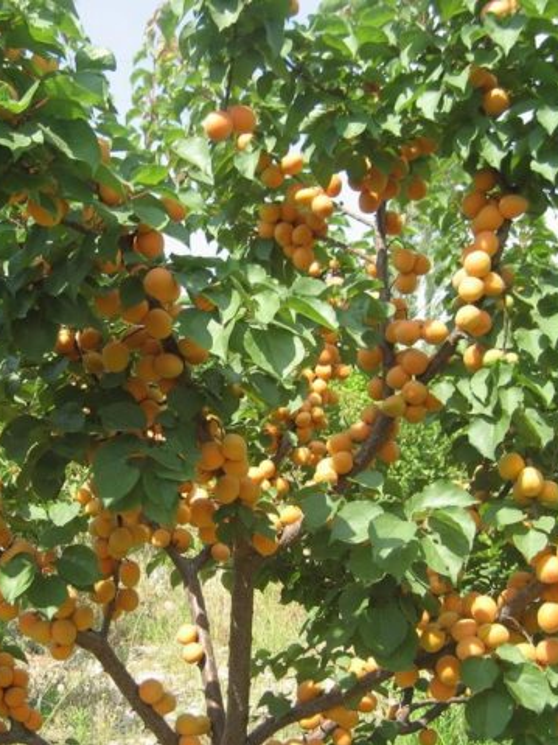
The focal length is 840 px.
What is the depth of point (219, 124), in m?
1.833
